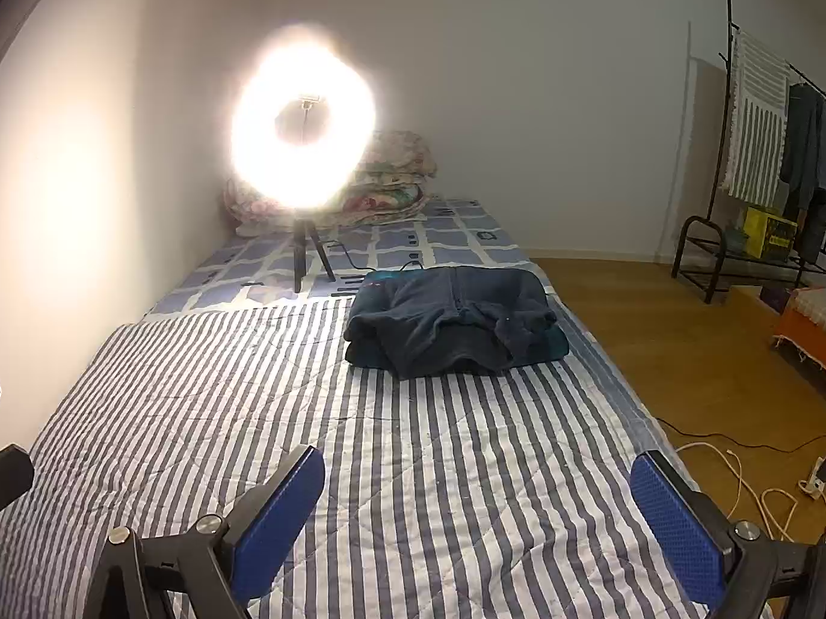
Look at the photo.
<question>Along whichever side is longest, how long is the dark blue garment near column 453, row 320? (in cm) Digits only.</question>
<answer>31.6</answer>
<question>Next: the dark blue garment near column 453, row 320 or the striped bedcover near column 441, row 493, which is closer to the camera?</question>
<answer>striped bedcover</answer>
<question>How far apart, point to point, are the tripod near column 300, row 258 and the dark blue garment near column 453, row 320? (in cm) Digits only.</question>
<answer>45.6</answer>
<question>What depth does the camera see the tripod near column 300, row 258 at? (in cm) Digits only.</question>
<answer>75.3</answer>
